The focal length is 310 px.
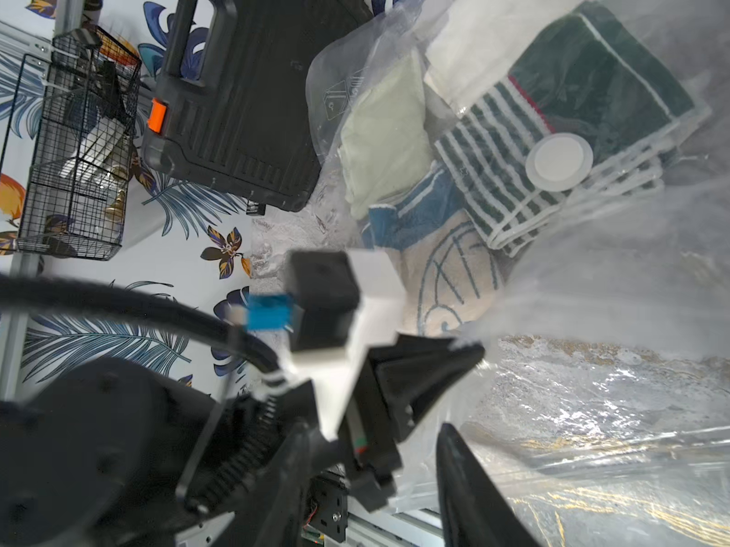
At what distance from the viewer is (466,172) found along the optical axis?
0.38m

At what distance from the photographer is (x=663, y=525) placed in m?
0.25

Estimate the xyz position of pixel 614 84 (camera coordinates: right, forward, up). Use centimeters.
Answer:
(25.6, 30.1, 18.1)

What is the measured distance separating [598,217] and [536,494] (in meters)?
0.27

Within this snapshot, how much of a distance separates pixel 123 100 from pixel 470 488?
79.9cm

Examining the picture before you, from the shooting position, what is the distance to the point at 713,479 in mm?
231

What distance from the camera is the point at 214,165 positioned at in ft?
1.59

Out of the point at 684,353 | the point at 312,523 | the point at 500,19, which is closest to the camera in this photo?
the point at 684,353

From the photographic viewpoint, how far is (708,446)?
0.23 meters

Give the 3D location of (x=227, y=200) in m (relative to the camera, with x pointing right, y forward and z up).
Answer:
(-0.356, 0.815, 0.180)

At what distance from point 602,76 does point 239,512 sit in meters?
0.44

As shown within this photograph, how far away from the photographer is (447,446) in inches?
3.24

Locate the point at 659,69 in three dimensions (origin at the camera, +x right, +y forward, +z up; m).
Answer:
(0.282, 0.279, 0.182)

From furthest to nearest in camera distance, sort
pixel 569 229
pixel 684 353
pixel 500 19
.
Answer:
pixel 500 19 > pixel 569 229 > pixel 684 353

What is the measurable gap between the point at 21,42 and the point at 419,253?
73.4 centimetres

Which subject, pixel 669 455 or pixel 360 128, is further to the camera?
pixel 360 128

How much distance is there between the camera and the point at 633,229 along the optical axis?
0.28 metres

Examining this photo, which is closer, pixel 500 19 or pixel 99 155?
pixel 500 19

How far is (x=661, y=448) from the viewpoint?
9.92 inches

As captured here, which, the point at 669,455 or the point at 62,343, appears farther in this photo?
the point at 62,343

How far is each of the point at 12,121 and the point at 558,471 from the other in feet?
3.05

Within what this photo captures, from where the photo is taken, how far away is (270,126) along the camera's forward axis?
0.51m

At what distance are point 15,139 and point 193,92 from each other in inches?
15.14
